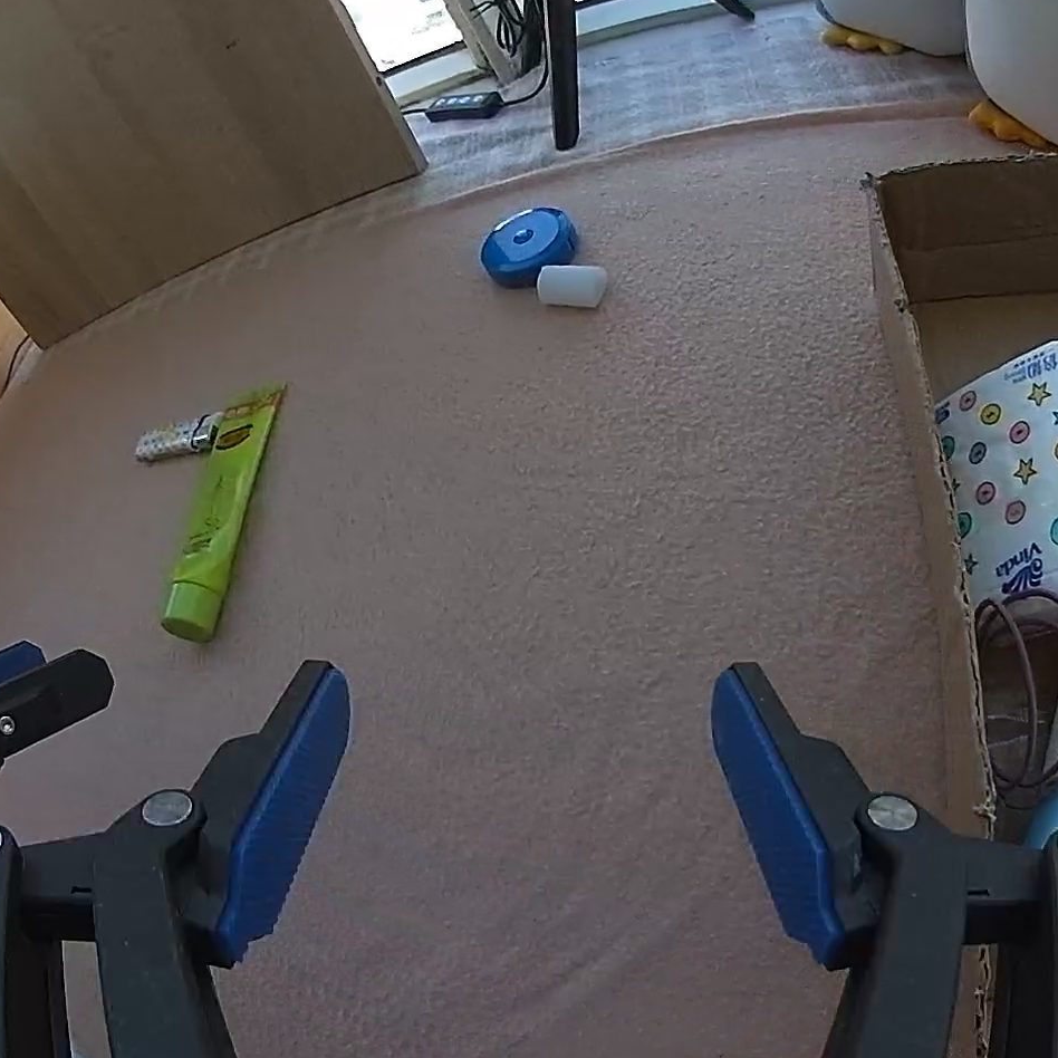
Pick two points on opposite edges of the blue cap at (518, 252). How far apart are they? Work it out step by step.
Real size ≈ 5.0 cm
Endpoints: (486, 272), (570, 221)
Size in the image = √((570 - 486)² + (272 - 221)²) = 98 px
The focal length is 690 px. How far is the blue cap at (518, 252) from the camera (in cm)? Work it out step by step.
Distance = focal length × real size / size in the image = 690 × 5.0 / 98 = 35.2 cm
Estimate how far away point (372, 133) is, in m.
0.43
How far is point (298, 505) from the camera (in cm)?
32.6
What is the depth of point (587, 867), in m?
0.19
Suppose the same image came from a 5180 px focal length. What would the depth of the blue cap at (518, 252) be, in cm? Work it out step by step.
Distance = focal length × real size / size in the image = 5180 × 5.0 / 98 = 264.3 cm
